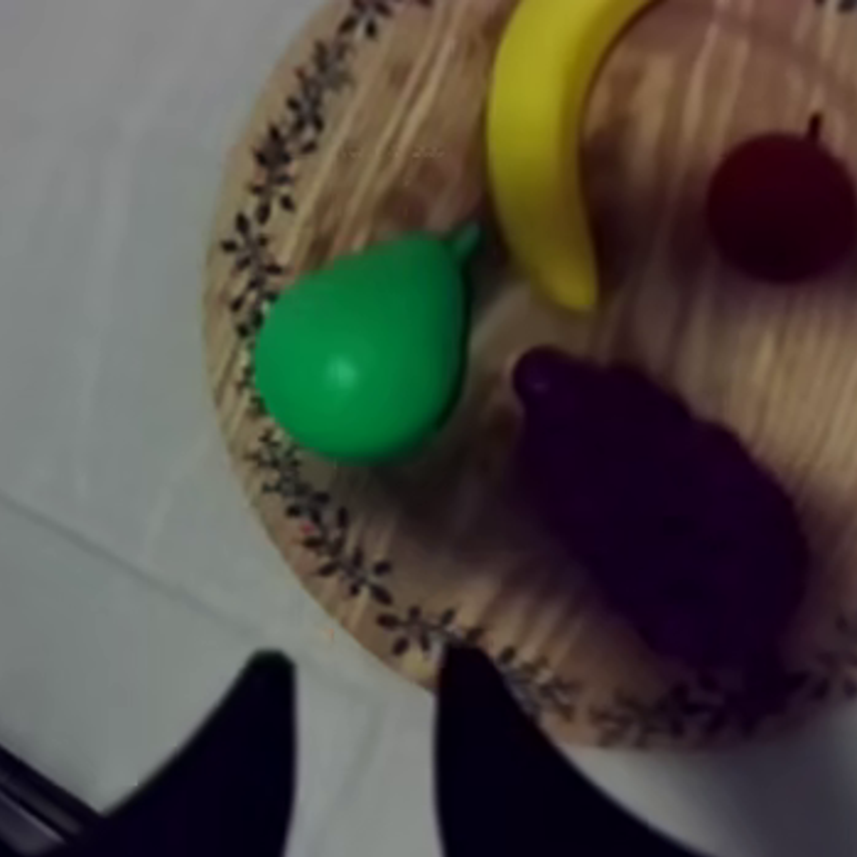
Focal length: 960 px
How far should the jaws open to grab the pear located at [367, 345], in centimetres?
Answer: 7 centimetres, roughly.
